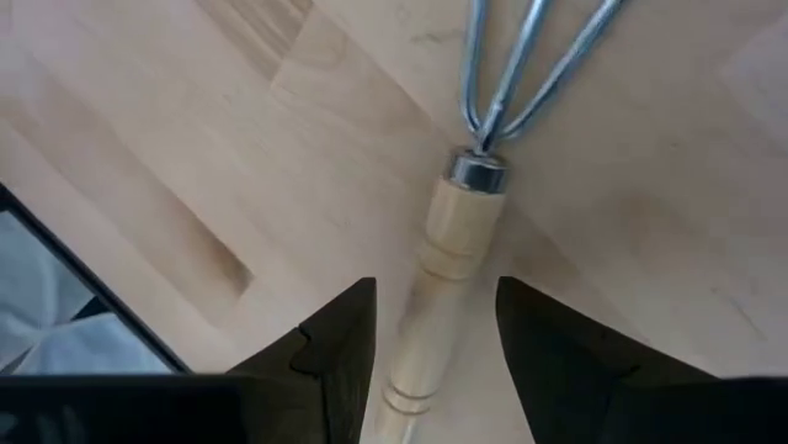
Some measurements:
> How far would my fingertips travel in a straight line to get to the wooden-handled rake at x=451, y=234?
About 1.9 centimetres.
